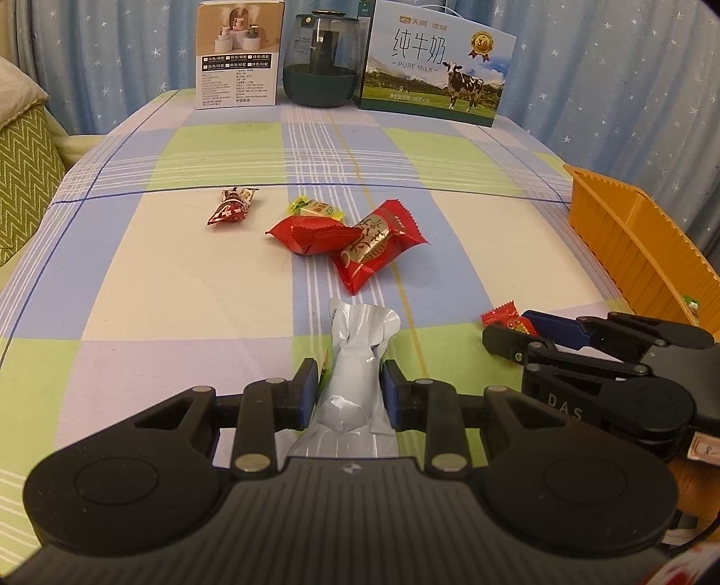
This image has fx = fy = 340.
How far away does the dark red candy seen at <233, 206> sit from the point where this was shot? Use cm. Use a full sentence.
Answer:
From where the picture was taken, the dark red candy seen at <233, 206> is about 25.8 centimetres away.
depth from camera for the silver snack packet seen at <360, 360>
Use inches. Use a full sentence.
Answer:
The silver snack packet seen at <360, 360> is at a depth of 5.8 inches.
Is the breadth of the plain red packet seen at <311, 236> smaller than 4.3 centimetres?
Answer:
Yes
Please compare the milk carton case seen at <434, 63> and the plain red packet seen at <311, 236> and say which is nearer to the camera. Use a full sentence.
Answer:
The milk carton case seen at <434, 63> and the plain red packet seen at <311, 236> differ in depth, and the closer of them is the plain red packet.
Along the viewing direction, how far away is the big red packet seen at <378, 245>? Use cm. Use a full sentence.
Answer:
Measured from the camera, the big red packet seen at <378, 245> is 22.3 centimetres away.
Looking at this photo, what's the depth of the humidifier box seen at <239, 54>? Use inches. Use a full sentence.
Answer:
In this image, the depth of the humidifier box seen at <239, 54> is roughly 16.2 inches.
